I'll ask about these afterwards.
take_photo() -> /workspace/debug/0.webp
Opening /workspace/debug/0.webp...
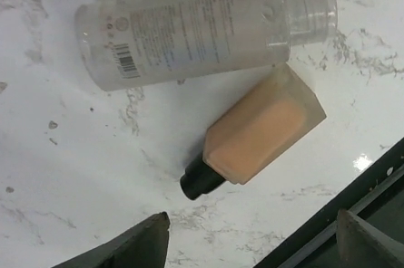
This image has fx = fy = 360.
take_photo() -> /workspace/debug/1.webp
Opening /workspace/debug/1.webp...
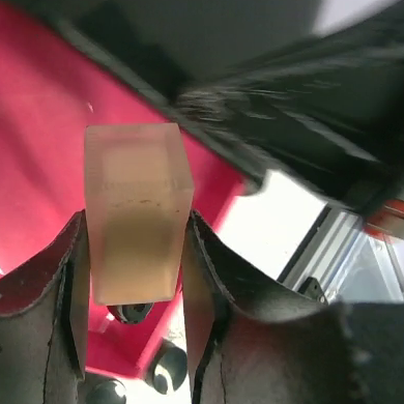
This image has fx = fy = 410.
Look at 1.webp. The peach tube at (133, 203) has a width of 32 millimetres.
